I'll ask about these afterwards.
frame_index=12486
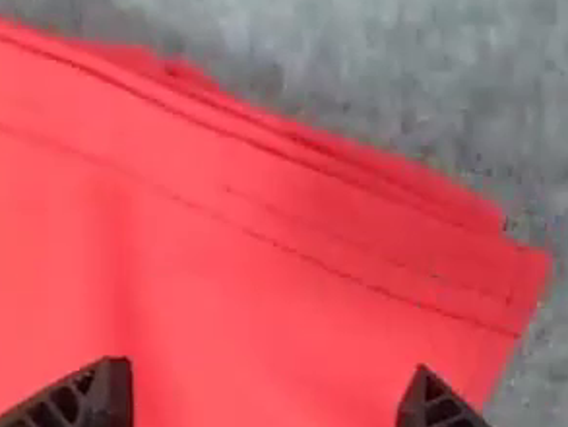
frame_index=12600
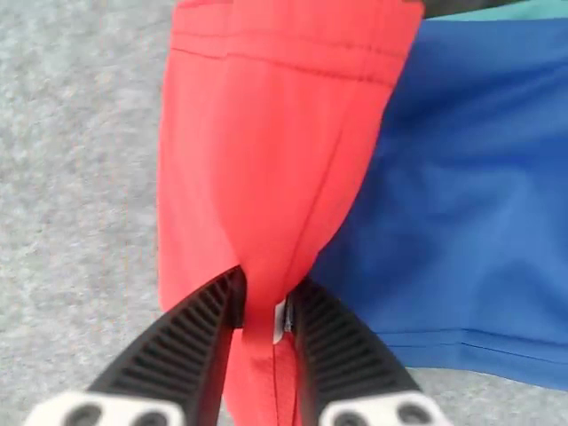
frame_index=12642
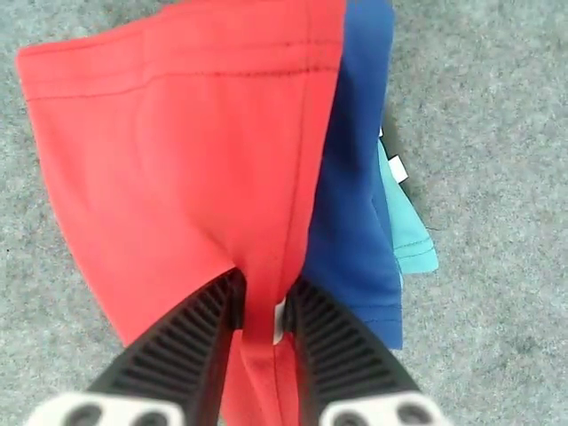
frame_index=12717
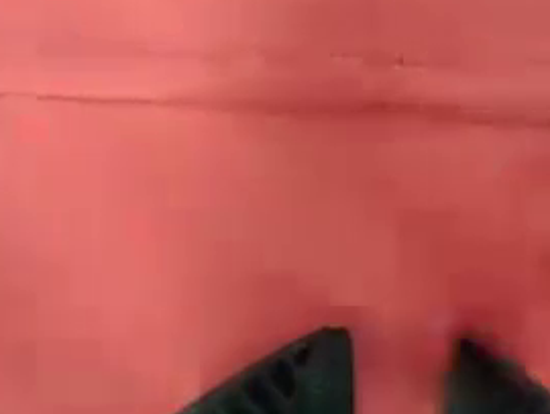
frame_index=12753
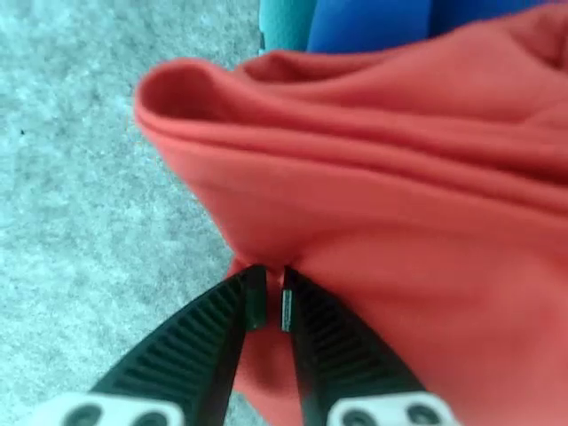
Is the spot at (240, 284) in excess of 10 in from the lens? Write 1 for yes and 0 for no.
0
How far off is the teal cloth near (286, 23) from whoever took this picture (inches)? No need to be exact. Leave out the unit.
4
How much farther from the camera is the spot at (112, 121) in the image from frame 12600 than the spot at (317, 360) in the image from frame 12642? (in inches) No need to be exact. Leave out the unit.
5
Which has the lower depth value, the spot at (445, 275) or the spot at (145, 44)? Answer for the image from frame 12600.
spot at (445, 275)
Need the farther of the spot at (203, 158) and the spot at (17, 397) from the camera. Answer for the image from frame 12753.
spot at (17, 397)
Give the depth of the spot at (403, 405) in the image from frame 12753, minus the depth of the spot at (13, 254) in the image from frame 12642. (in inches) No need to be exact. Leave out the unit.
-7
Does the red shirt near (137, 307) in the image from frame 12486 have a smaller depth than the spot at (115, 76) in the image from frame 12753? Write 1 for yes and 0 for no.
0
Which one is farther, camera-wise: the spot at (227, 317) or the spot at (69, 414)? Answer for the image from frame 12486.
spot at (227, 317)
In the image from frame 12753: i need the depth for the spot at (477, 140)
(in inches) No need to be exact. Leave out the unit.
4
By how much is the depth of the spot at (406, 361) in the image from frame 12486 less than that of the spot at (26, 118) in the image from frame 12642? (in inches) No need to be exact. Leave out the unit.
2
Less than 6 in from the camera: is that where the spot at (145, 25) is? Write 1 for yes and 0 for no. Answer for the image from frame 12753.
1
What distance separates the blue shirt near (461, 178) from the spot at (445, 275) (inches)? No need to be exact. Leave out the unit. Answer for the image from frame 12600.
2
